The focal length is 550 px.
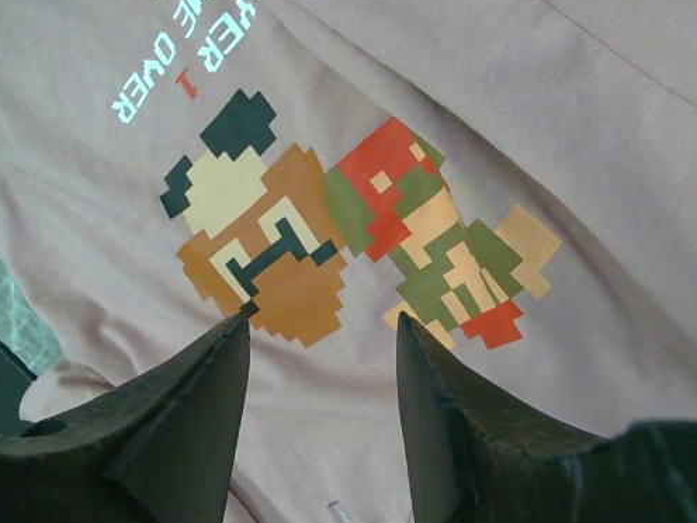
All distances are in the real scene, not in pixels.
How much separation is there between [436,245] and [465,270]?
0.015 meters

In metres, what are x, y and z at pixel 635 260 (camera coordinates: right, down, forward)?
(0.101, 0.000, 0.195)

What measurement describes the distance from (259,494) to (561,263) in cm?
22.2

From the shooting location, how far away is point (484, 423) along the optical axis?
7.7 centimetres

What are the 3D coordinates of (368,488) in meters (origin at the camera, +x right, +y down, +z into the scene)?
(0.010, 0.116, 0.284)

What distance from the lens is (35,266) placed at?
13.97 inches

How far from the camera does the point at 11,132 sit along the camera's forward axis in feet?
1.065

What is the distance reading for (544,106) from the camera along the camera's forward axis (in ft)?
0.634

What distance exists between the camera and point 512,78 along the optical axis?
0.641ft

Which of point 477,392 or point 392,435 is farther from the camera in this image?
point 392,435

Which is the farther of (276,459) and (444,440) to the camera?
(276,459)

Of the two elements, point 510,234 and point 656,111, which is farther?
point 510,234

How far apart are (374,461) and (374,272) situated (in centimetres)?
10.2

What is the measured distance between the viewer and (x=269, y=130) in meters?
0.244

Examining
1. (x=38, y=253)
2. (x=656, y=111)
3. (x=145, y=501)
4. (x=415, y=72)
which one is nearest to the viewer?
(x=145, y=501)

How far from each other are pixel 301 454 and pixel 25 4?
282mm

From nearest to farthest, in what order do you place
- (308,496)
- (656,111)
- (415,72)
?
(656,111) < (415,72) < (308,496)

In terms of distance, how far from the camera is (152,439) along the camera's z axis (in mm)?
75

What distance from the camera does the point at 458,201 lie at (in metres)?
0.215

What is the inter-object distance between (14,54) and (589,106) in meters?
0.299

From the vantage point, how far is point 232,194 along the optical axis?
0.264 metres

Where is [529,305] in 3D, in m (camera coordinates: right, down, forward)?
(0.070, 0.017, 0.216)

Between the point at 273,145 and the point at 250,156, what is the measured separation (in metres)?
0.014
